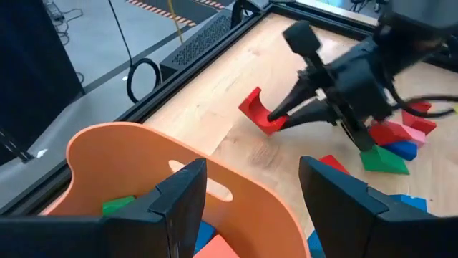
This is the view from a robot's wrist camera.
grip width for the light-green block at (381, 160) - 1.2 inches
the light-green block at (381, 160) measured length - 2.4 inches
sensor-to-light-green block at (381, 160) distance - 12.1 inches
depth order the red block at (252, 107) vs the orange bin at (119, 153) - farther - the red block
